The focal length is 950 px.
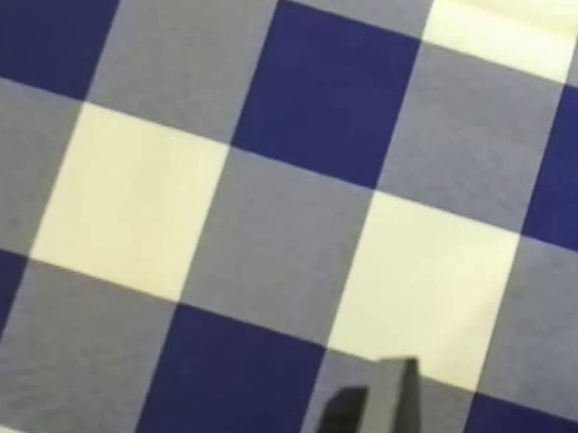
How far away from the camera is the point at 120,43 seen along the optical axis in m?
0.28

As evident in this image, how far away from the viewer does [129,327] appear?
0.26 metres

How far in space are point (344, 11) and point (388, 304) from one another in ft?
0.27

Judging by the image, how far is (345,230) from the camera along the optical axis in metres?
0.26

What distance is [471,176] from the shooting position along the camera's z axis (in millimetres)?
255

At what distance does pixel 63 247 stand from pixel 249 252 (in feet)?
0.16

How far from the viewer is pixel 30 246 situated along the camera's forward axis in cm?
27.2

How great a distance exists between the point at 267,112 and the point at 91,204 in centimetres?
5.2

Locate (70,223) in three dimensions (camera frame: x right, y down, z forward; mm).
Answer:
(-56, 2, 271)

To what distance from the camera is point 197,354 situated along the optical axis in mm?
258

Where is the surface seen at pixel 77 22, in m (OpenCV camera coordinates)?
(-0.055, -0.052, 0.282)

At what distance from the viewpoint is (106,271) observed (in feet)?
0.88

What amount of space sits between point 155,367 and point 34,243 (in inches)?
1.82

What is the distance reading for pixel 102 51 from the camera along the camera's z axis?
0.28 meters

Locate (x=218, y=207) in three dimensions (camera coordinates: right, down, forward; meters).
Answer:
(-0.018, -0.002, 0.265)

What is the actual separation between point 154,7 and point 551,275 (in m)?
0.13

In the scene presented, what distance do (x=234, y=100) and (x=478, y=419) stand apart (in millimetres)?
108

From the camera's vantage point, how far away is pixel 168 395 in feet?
0.84
